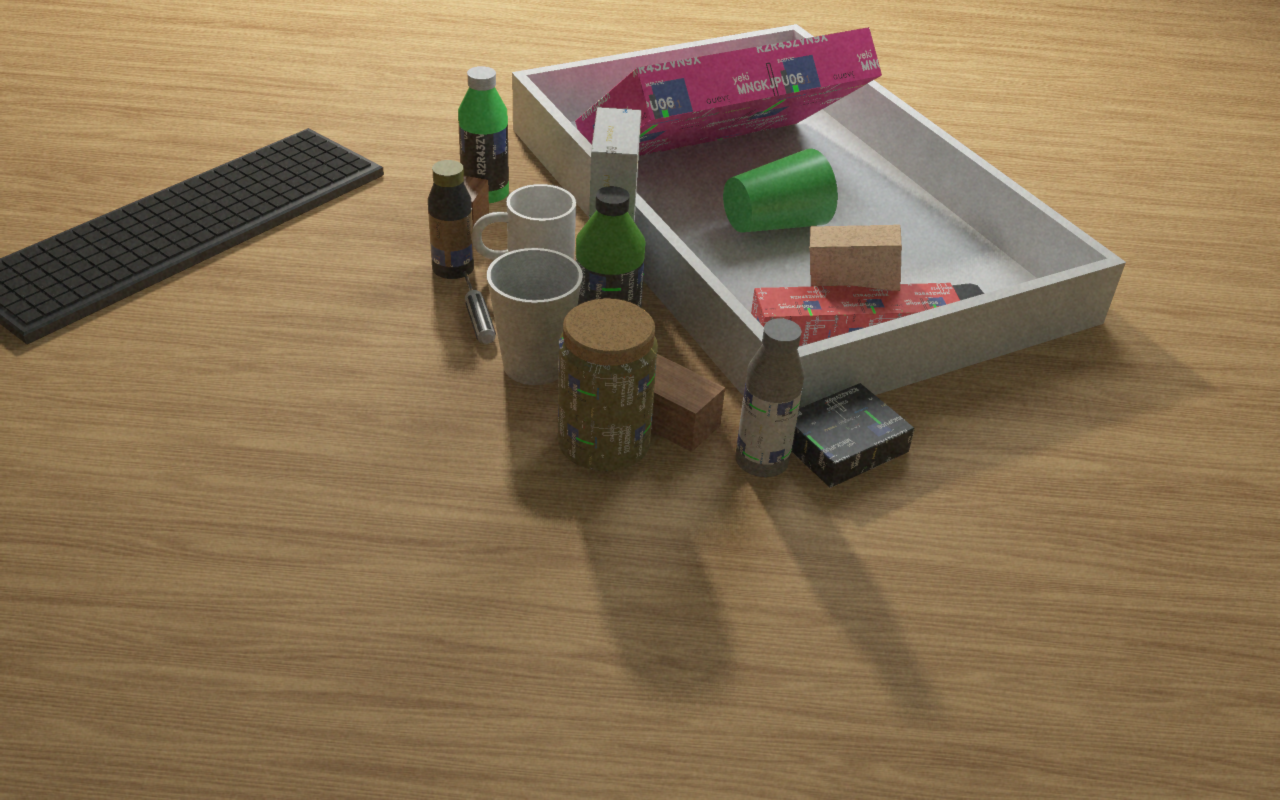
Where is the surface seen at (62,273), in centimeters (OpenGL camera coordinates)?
(-56.2, 12.3, -120.0)

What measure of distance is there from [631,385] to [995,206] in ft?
1.844

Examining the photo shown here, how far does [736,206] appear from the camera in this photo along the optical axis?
4.308ft

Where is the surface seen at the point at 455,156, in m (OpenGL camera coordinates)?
(-0.217, 0.286, -1.449)

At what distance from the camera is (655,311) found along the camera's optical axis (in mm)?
1233

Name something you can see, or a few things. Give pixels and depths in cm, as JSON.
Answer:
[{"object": "screwdriver", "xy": [479, 315], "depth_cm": 118.3}, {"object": "mug", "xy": [533, 229], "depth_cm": 121.4}]

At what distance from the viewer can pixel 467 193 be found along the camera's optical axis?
1.216m

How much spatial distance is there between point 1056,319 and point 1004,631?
397 millimetres

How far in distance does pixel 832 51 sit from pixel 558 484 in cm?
61.7

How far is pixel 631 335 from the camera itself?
3.227ft

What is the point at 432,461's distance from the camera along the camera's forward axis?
3.445 ft

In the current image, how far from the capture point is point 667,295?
4.035 feet

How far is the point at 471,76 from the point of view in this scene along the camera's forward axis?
50.87 inches

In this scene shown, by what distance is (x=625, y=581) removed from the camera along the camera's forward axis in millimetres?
958

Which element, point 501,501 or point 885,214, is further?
point 885,214

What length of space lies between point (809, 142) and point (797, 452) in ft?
1.885

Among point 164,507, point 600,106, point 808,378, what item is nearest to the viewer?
point 164,507

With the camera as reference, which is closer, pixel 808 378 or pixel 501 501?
pixel 501 501
